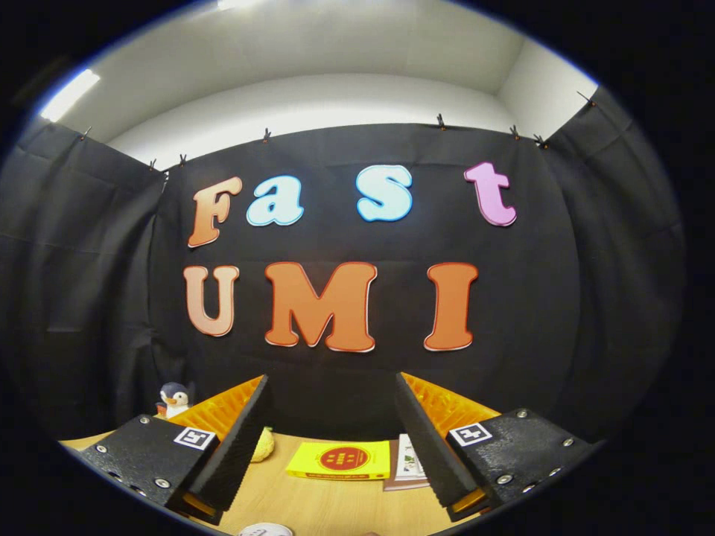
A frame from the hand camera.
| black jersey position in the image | not in view |
| pixel <187, 318> camera distance | 79.2cm |
| can see the small penguin toy | YES |
| the flat yellow box depth from viewpoint | 42.3cm |
| pixel <355, 159> depth value | 79.9cm |
